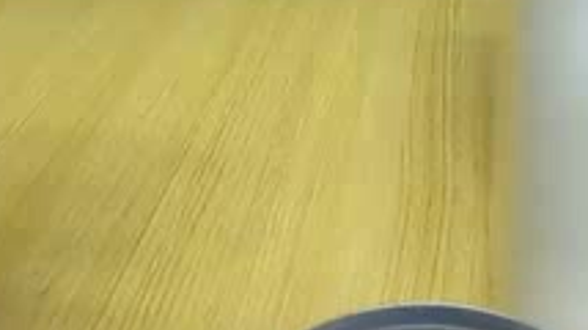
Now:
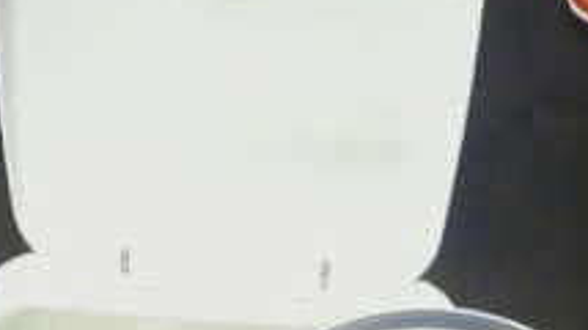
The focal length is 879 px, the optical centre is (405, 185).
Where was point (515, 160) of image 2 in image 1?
out of view
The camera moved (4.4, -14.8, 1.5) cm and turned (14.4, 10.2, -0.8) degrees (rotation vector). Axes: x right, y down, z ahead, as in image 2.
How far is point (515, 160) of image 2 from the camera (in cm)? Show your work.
Match in image 1: out of view, so can't triangulate
Depth by eye ≈ 59.2 cm
